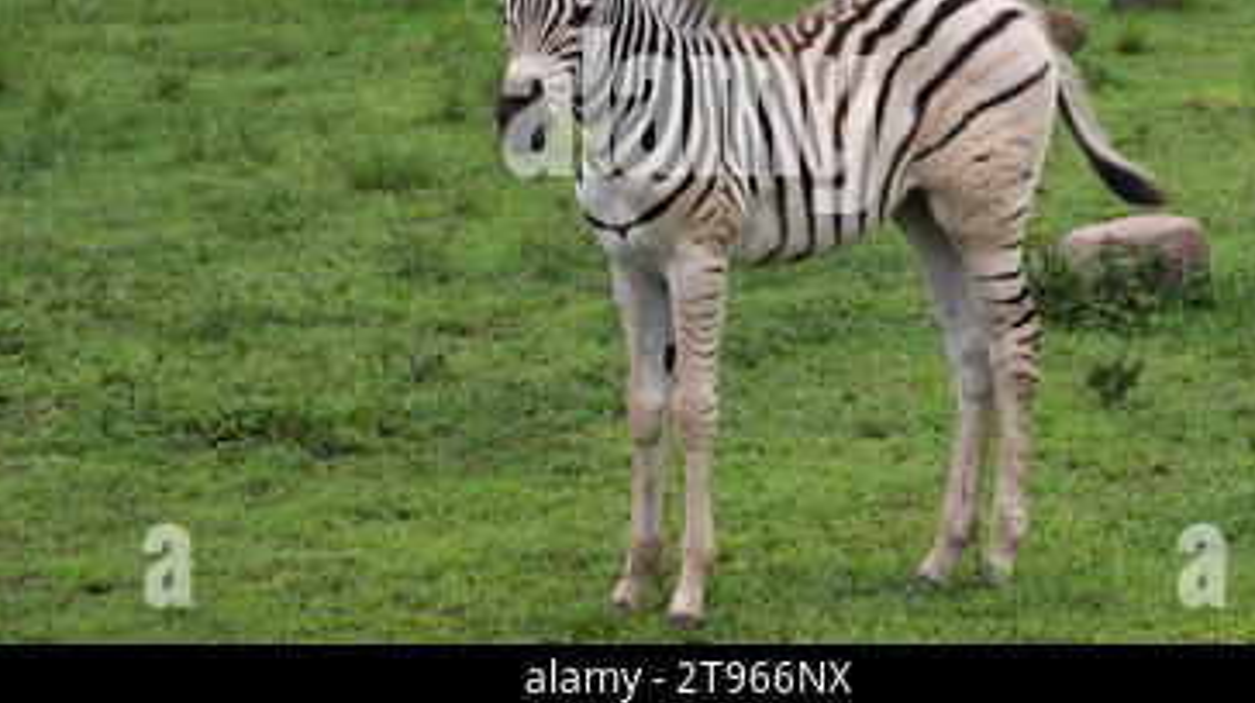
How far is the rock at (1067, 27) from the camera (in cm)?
1489.8
